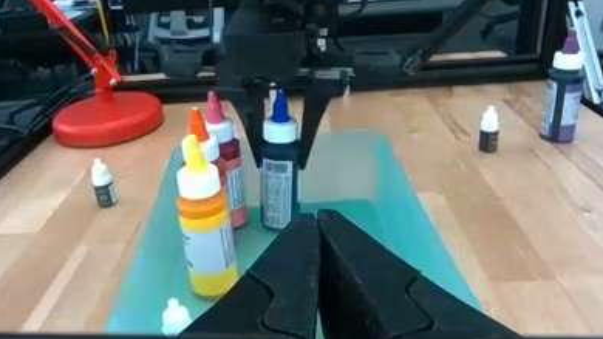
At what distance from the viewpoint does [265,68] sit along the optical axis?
347 mm

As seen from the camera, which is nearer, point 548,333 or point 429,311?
point 429,311

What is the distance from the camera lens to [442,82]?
0.737 m

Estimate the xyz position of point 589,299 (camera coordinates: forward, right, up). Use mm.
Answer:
(344, 190, -85)

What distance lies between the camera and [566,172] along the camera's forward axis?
500 mm

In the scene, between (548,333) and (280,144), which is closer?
(548,333)

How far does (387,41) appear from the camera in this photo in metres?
0.961

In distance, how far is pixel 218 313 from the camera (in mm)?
62

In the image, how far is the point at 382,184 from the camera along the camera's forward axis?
0.461 metres

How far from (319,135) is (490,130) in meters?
0.208

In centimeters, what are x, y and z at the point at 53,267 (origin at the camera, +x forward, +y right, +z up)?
(40.2, -20.4, -8.0)

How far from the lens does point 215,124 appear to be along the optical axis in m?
0.379

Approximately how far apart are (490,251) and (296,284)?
35.7 cm

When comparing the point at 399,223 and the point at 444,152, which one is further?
the point at 444,152

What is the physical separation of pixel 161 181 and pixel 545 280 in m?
0.362

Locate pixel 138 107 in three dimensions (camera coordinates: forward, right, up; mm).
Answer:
(665, -222, 84)

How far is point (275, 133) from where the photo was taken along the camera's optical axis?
1.288 ft

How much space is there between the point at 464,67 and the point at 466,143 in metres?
0.218

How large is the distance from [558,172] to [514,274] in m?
0.180

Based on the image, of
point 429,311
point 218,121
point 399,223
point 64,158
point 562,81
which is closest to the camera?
point 429,311

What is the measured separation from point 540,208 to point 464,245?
9.3 centimetres

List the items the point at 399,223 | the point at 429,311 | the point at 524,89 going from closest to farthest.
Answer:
the point at 429,311
the point at 399,223
the point at 524,89

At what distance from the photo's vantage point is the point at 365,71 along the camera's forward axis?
0.727m
